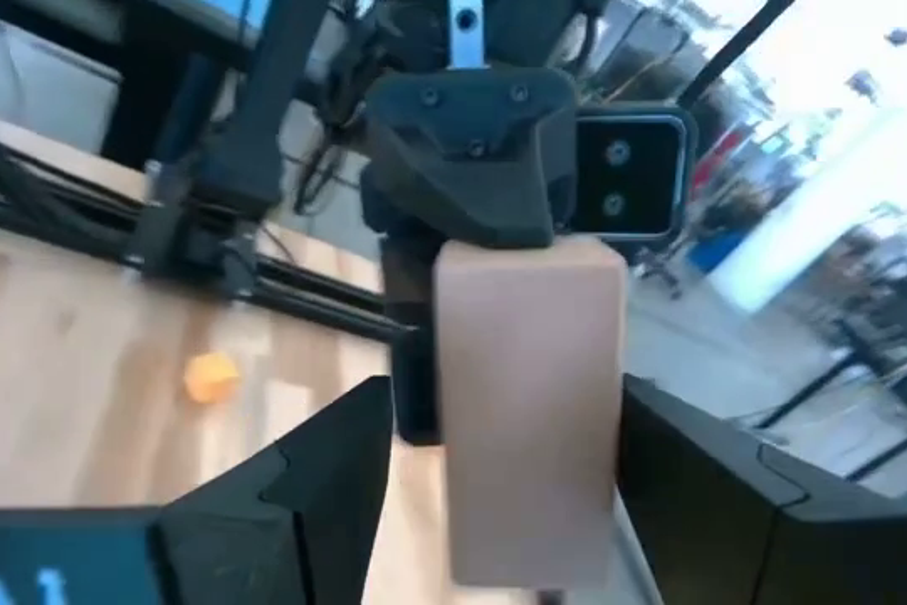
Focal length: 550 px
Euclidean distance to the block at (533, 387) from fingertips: 1.6 cm
